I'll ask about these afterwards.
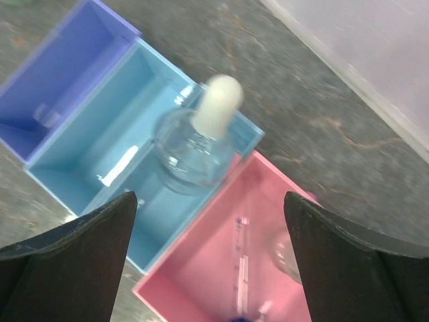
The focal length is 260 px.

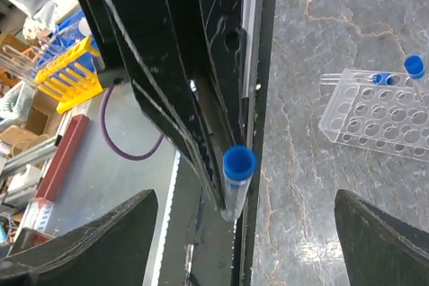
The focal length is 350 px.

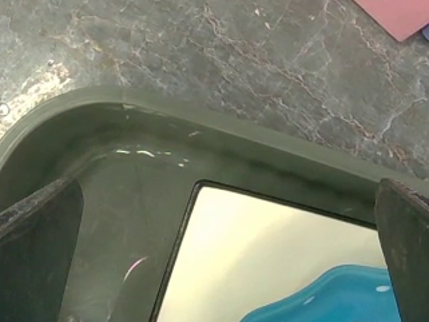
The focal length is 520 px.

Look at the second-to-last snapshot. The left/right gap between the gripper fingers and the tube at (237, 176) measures 0.3 centimetres left.
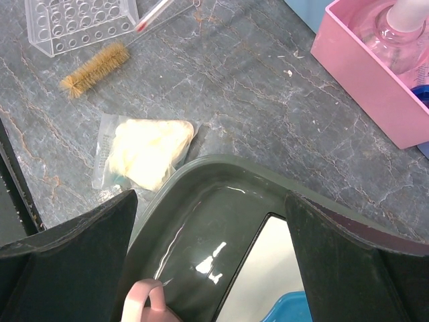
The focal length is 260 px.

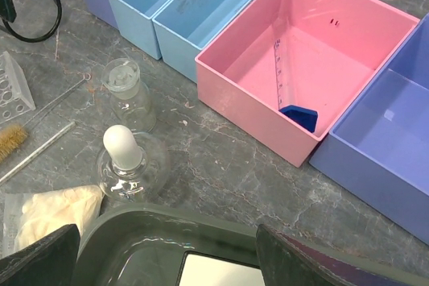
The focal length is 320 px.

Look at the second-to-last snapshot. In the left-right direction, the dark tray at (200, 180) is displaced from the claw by 1.1 centimetres left.
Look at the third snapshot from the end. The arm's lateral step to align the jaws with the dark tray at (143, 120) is 4.3 centimetres left.
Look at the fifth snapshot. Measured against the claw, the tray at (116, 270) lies left.
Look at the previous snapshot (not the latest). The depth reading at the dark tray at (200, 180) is 27.3 centimetres.
